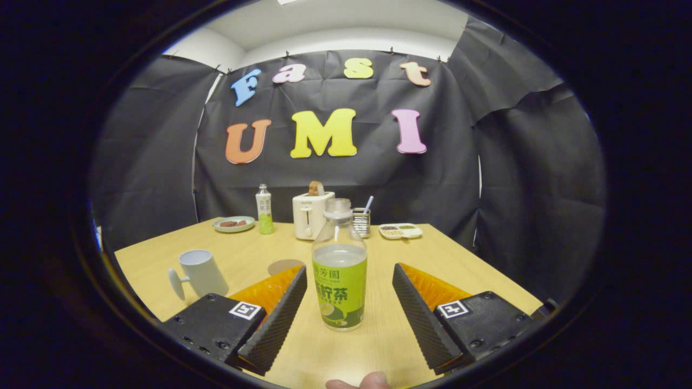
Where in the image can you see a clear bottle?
[339,270]

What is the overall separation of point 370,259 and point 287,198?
569mm

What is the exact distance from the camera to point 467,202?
764 millimetres

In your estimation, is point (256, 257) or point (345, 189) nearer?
point (256, 257)

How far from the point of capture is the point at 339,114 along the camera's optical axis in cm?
80.8

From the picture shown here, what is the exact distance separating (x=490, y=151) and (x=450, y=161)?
240 millimetres

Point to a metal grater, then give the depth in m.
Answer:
[361, 222], 0.609 m

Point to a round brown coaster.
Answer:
[285, 267]

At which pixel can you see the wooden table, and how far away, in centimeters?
(465, 270), 30.6 centimeters

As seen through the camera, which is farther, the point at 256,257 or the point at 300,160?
the point at 300,160

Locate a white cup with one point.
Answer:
[203, 273]

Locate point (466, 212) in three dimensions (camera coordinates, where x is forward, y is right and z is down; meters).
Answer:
(0.768, 0.611, 0.088)

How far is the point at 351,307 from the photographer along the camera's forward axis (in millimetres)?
160

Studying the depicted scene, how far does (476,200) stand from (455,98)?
0.705 m

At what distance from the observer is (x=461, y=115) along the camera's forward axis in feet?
2.378

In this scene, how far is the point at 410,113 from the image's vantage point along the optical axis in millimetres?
779

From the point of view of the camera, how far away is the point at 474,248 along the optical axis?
2.516ft

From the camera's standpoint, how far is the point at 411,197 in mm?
815

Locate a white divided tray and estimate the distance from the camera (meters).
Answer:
(400, 230), 0.594 meters

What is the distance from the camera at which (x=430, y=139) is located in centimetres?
78.8

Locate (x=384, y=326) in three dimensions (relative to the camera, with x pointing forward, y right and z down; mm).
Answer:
(182, 49, 216)

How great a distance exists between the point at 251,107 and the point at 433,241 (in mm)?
1256
